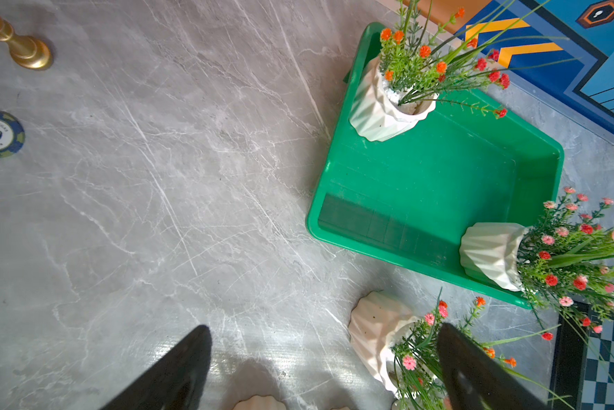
hand lined up w/ the white ribbed pot @ x=378, y=120 to within 3.3 centimeters? Answer yes or no.
No
What distance along the pointing axis separates the jaws from the white ribbed pot @ x=378, y=120? Use centimeters. No need to be exact.
23
